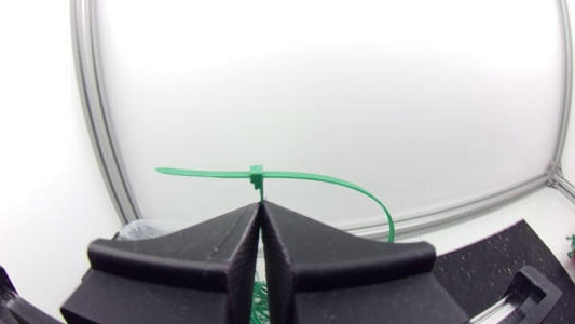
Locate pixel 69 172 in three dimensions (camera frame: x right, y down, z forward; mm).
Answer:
(-387, 29, 310)

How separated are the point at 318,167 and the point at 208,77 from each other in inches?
10.11

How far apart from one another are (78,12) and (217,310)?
21.08 inches

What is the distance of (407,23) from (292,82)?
239 mm

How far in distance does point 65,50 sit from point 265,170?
46.0 cm

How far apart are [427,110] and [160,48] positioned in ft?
1.678

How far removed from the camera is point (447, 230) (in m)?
0.481

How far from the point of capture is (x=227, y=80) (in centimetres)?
38.3

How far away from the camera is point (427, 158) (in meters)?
0.459

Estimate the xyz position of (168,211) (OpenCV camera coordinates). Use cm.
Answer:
(-26.1, 11.4, 49.3)

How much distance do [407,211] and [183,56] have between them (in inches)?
22.12

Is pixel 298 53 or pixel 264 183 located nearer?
pixel 298 53

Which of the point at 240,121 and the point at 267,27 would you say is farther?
the point at 240,121

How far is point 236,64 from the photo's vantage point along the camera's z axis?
14.65 inches

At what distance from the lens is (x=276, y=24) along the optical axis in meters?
0.347

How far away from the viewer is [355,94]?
40.0 cm

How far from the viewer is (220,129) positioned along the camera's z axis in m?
0.419

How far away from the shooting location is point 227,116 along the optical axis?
0.410 metres

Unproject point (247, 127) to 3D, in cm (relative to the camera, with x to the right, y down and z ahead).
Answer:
(-6.9, -5.9, 42.0)

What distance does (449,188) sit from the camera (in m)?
0.497

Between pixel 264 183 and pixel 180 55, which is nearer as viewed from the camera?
pixel 180 55
